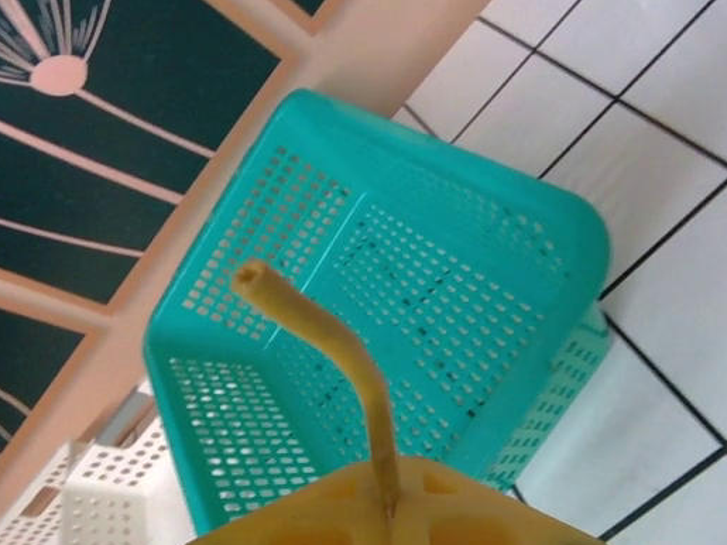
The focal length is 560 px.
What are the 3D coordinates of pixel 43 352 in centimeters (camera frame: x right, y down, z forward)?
(-33.6, 8.4, 58.8)

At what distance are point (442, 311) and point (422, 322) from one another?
18mm

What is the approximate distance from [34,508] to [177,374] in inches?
14.32

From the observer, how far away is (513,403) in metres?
0.211

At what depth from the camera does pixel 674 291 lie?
284 mm

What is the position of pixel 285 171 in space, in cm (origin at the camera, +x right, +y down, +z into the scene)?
(-6.7, -8.7, 48.4)

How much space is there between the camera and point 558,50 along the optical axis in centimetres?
41.3

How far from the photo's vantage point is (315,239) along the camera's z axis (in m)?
0.512

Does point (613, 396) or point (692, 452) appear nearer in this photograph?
point (692, 452)

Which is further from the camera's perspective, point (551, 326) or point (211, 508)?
point (211, 508)

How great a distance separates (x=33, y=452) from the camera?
0.665 meters

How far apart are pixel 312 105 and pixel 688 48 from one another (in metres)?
0.257

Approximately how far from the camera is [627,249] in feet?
1.024

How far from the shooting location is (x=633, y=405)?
276 mm

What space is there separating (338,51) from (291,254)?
187 mm

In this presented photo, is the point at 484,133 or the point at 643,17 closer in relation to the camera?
the point at 643,17

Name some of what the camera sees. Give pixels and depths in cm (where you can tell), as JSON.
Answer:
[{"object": "yellow-olive cable", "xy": [350, 366]}, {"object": "teal basket", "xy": [393, 267], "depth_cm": 44.7}]

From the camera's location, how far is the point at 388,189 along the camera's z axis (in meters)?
0.468
